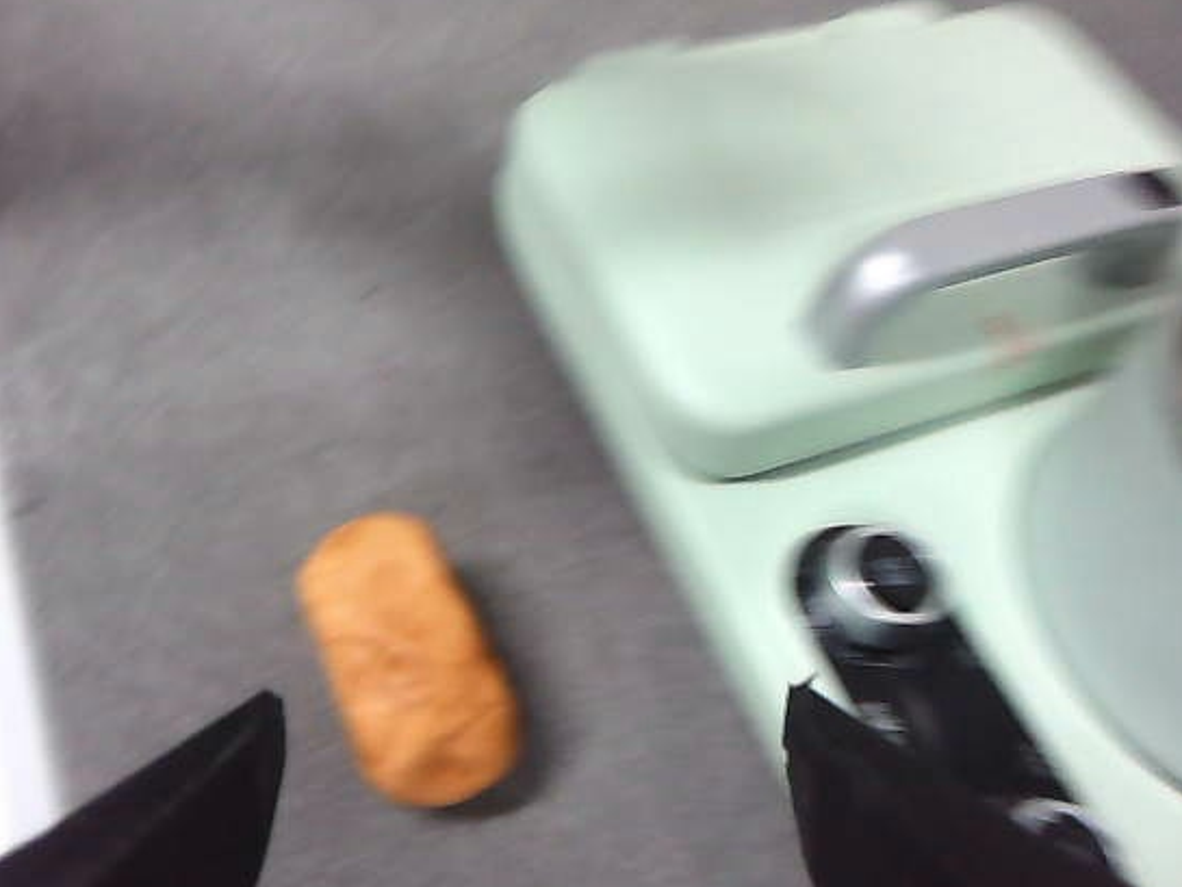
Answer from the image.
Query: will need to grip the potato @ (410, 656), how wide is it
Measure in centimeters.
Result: 5.0 centimeters.
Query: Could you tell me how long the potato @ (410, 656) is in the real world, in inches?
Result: 3.7 inches.
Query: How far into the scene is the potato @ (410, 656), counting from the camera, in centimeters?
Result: 29.3 centimeters.
